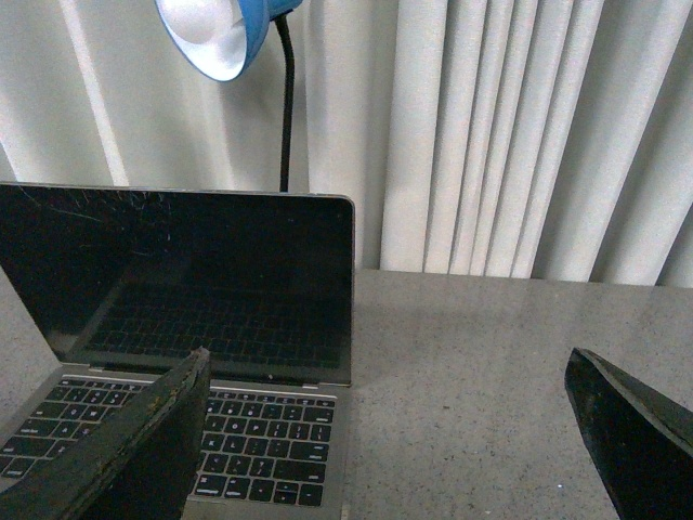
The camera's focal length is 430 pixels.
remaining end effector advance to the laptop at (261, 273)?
9 in.
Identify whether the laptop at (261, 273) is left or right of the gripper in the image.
Left.
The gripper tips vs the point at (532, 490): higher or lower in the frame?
Higher.
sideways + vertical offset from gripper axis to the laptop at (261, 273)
Left 3 in; down 4 in.
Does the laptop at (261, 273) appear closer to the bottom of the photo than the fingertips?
No.
